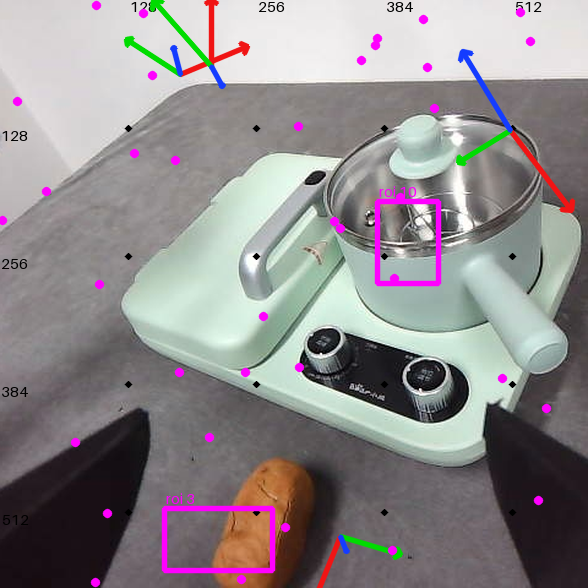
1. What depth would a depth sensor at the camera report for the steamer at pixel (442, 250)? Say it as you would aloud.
thirty-six centimetres
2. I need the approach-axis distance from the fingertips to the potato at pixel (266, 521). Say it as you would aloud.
eighteen centimetres
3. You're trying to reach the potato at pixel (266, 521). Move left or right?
left
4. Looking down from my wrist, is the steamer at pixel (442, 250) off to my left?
no
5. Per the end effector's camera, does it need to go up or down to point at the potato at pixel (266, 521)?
down
